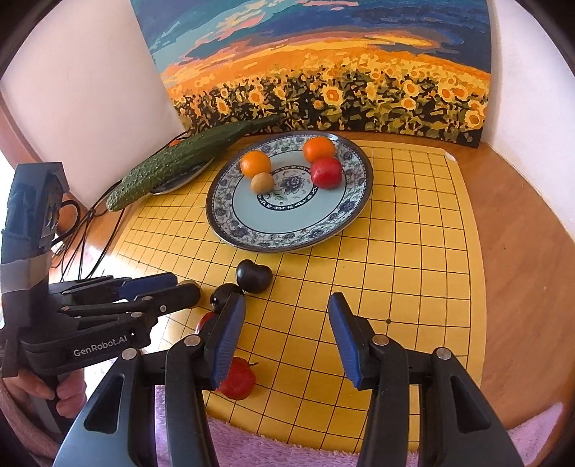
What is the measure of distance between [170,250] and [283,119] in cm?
23.9

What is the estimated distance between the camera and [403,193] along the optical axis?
7.69 inches

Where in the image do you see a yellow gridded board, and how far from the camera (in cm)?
(413,252), 16.3 cm

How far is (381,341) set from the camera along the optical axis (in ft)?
0.239

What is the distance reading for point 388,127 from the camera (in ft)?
0.820

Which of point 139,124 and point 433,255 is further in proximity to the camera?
point 139,124

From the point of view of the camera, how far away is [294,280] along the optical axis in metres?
0.177

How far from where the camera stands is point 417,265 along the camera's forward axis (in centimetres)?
15.6

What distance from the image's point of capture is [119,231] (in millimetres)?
296

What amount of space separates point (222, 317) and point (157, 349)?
0.143 meters

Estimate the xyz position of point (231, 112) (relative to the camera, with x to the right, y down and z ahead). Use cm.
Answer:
(-9.1, -20.5, 30.0)

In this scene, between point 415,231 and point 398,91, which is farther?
point 398,91

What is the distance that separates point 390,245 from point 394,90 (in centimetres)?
19.9

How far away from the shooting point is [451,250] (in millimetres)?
153

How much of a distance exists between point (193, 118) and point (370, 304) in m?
0.392

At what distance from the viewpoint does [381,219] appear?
0.187 meters

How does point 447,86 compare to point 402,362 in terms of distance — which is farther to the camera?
point 447,86

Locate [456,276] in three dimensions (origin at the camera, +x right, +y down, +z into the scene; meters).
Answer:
(0.137, 0.029, 0.141)
